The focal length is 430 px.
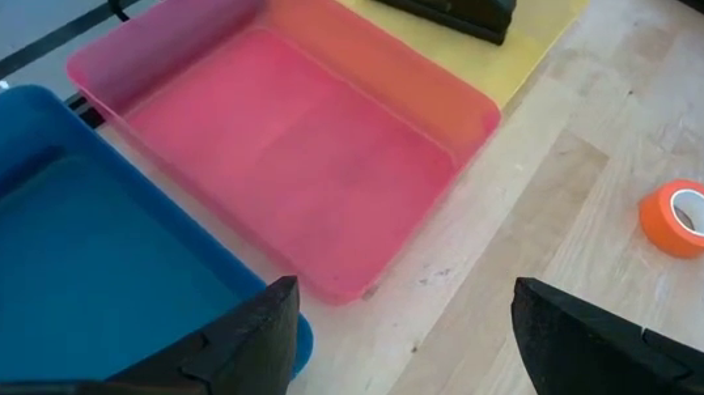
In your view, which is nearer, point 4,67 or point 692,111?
point 692,111

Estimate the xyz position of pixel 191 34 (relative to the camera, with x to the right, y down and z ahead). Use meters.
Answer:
(-0.135, -0.137, 0.365)

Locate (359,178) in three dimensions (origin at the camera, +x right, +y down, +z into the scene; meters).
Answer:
(0.006, -0.015, 0.348)

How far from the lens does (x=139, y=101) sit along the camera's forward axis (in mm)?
357

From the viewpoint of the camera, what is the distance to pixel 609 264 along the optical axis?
1.083ft

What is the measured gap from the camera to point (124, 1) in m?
1.503

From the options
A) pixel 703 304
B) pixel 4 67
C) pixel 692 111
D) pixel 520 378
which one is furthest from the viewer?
pixel 4 67

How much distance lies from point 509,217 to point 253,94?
0.243 metres

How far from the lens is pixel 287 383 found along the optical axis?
0.095 meters

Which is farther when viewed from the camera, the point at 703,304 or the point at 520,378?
the point at 703,304

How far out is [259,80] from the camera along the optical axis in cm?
38.6

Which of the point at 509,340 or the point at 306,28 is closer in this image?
the point at 509,340

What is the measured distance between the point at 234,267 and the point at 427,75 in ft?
0.667

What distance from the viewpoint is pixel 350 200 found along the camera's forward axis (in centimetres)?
33.7

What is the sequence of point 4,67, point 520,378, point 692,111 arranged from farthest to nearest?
1. point 4,67
2. point 692,111
3. point 520,378

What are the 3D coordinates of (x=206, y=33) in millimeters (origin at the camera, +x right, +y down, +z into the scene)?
(-126, -142, 375)

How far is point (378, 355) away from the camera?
282mm

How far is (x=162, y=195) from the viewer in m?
0.251

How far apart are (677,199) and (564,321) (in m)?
0.347

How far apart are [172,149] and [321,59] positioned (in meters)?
0.156

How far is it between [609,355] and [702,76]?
0.532 metres

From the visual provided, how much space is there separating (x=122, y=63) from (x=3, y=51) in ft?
5.054

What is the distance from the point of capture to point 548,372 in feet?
0.281
